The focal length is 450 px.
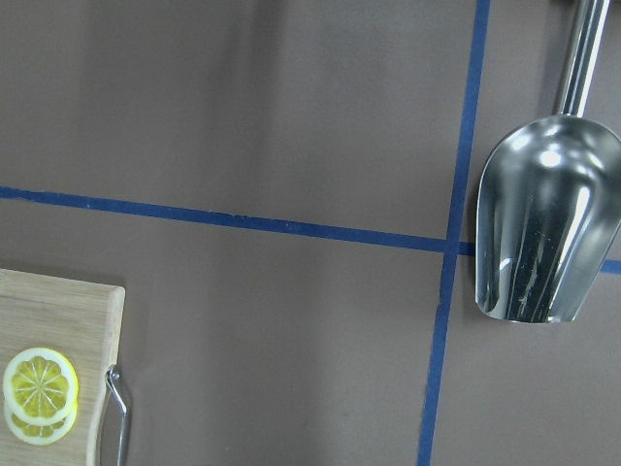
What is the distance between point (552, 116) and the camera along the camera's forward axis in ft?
0.949

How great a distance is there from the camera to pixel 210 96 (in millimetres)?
351

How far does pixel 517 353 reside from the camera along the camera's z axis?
33.4cm

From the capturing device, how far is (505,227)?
310 millimetres

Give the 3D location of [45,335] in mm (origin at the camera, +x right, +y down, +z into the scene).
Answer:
(-204, 80, 343)

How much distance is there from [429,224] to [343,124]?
0.100 m

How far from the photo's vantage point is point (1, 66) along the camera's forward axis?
0.365 metres

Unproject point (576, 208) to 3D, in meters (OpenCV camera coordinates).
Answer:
(0.176, -0.015, 0.297)

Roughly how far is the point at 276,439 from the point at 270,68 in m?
0.288

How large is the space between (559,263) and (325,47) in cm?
23.0

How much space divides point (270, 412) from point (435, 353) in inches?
5.31

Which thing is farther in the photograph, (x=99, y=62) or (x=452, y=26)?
(x=99, y=62)

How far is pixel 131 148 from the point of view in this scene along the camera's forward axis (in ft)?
1.168

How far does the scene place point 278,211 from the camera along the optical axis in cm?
34.7

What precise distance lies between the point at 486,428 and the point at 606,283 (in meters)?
0.139

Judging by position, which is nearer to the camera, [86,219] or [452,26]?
[452,26]

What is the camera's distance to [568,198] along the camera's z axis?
0.975ft

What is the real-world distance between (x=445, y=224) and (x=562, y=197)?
0.258 ft

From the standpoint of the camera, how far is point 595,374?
1.083 feet

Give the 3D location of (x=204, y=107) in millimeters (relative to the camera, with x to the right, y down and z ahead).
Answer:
(-84, -97, 351)
